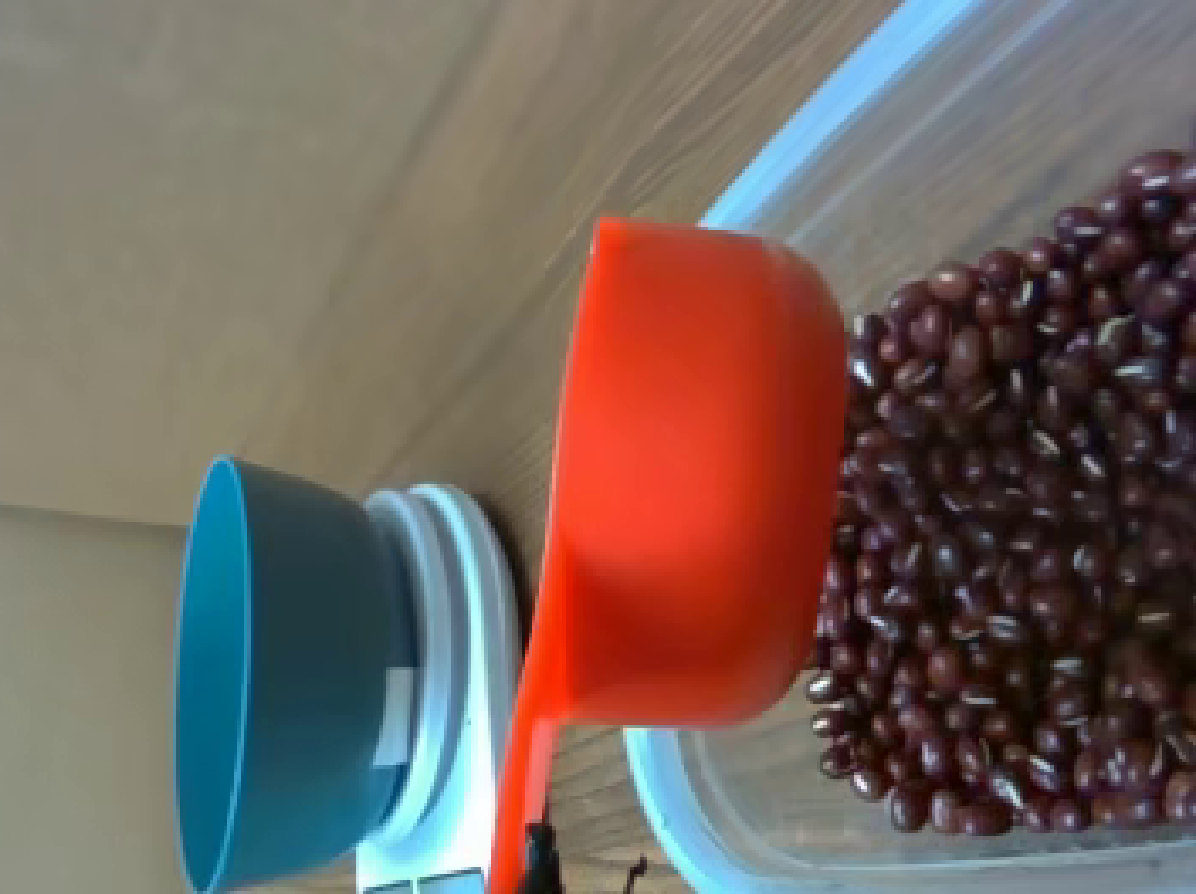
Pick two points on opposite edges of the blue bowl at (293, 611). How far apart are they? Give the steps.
Actual span ≈ 13.8 cm
Edges: (294, 479), (294, 871)
Span in pixels = 871 - 479 = 392 px
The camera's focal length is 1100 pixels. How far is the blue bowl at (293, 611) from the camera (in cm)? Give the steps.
Depth = focal length * actual span / span in pixels = 1100 * 13.8 / 392 = 38.7 cm
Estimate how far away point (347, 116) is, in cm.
56.2
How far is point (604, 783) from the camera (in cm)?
34.7
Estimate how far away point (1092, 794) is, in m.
0.156
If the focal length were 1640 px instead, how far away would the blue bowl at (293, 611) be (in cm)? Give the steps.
Depth = focal length * actual span / span in pixels = 1640 * 13.8 / 392 = 57.7 cm
